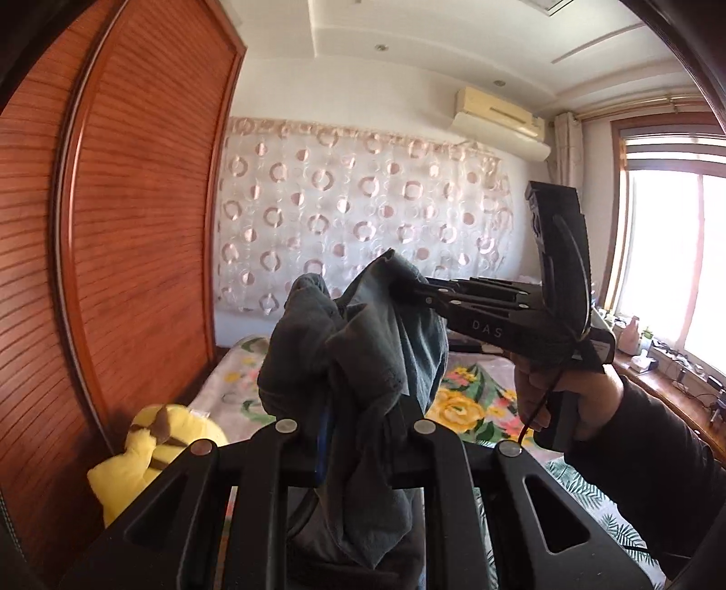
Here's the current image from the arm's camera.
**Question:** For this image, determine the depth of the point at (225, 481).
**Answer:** 62 millimeters

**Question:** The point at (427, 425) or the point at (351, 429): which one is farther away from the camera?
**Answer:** the point at (351, 429)

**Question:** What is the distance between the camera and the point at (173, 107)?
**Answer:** 508 millimeters

